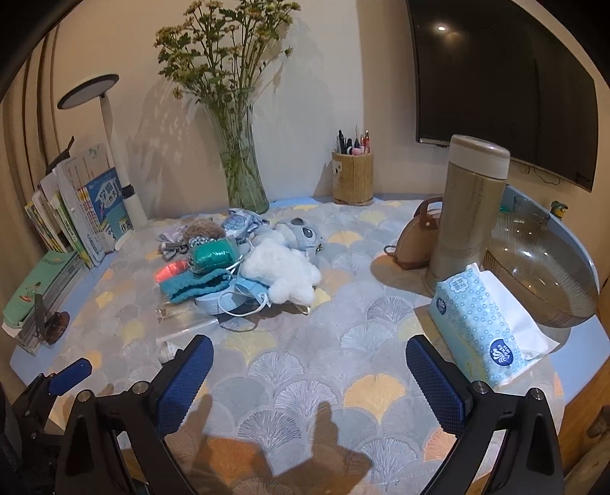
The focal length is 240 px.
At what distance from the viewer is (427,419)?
0.515 feet

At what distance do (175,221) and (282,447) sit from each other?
579mm

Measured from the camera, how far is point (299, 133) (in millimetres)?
476

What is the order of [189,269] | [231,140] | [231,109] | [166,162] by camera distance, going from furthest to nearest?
[166,162], [231,140], [231,109], [189,269]

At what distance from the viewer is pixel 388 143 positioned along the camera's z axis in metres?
0.49

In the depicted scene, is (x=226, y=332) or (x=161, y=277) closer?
(x=226, y=332)

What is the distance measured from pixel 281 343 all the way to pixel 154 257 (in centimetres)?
35.8

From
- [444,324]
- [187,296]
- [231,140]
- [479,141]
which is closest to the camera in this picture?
[479,141]

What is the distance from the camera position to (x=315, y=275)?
0.29 metres

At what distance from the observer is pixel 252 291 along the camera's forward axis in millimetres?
248

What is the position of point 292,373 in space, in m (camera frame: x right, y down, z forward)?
(-0.015, 0.103, 0.217)

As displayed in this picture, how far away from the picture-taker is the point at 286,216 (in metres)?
0.48

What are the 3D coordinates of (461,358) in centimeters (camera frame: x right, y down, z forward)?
(15.1, 8.7, 18.3)

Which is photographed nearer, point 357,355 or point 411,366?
point 411,366

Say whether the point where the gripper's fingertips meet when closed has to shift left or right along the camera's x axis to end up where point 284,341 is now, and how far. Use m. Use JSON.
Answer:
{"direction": "left", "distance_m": 0.027}

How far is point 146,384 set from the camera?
0.203 ft

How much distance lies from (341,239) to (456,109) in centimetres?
38.7

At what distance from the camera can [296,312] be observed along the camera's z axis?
281 mm

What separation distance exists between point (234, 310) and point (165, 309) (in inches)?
3.53

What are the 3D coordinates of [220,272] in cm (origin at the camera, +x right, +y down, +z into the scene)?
(-10.7, 0.3, 27.4)

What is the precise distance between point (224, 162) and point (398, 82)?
0.44 metres

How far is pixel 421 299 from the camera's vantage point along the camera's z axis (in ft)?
0.90

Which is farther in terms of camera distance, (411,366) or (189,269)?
(189,269)

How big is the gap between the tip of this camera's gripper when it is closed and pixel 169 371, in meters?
0.08

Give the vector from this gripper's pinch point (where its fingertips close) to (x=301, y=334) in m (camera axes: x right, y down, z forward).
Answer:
(-0.008, 0.035, 0.126)

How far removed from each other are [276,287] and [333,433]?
160mm

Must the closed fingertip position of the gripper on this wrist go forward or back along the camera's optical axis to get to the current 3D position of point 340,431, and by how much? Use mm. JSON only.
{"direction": "forward", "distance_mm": 36}
